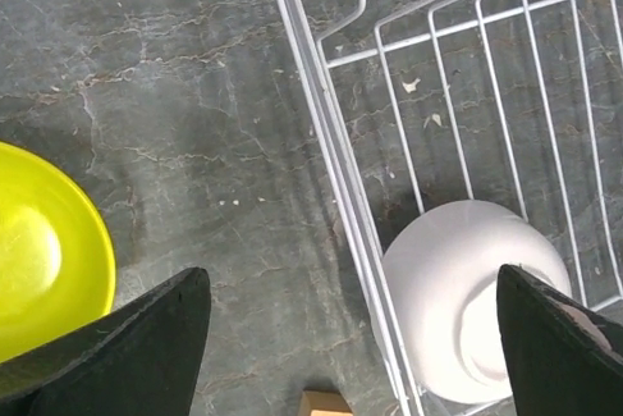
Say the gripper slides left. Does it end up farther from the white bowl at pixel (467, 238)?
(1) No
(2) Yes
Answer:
2
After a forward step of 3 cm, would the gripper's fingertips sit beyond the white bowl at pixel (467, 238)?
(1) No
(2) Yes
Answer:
1
